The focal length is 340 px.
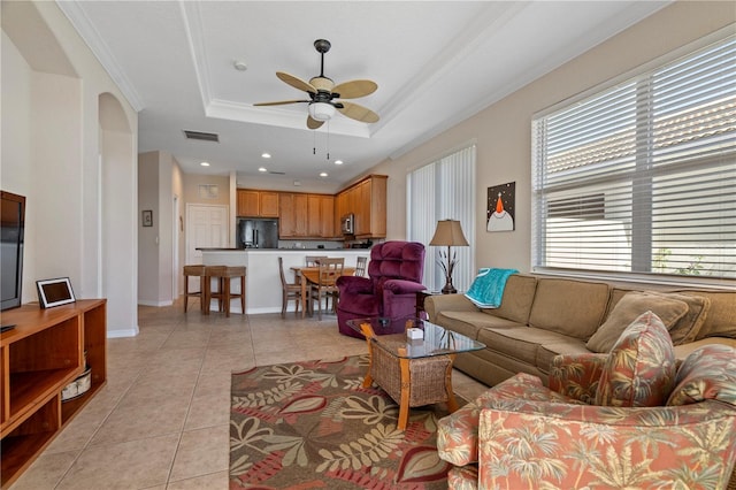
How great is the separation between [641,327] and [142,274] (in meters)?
6.86

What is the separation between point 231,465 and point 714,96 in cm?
345

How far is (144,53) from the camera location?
2906 millimetres

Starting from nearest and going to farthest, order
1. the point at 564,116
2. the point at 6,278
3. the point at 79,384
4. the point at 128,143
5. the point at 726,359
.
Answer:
the point at 726,359 → the point at 6,278 → the point at 79,384 → the point at 564,116 → the point at 128,143

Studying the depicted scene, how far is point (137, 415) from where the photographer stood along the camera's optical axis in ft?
7.14

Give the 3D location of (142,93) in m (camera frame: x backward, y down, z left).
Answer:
(-3.65, -1.64, 2.46)

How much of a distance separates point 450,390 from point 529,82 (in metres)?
2.91

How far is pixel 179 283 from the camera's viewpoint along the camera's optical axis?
741 centimetres

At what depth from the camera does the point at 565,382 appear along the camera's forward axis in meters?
1.62

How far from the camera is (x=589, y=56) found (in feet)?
8.93

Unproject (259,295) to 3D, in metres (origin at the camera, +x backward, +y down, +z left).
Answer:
(-5.52, 0.82, 1.79)

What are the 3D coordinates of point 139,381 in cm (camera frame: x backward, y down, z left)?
(-271, 110, 185)

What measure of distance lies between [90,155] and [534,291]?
392 centimetres

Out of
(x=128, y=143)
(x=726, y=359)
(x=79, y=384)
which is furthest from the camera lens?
(x=128, y=143)

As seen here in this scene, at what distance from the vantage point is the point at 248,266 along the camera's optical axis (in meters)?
5.48

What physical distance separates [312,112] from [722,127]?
287 cm

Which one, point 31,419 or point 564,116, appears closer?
point 31,419

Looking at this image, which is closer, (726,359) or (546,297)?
(726,359)

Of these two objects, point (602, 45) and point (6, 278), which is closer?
point (6, 278)

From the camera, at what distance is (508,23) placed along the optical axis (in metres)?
2.47

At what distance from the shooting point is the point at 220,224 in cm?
785

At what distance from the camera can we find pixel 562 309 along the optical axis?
2570mm

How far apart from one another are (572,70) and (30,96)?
4342mm
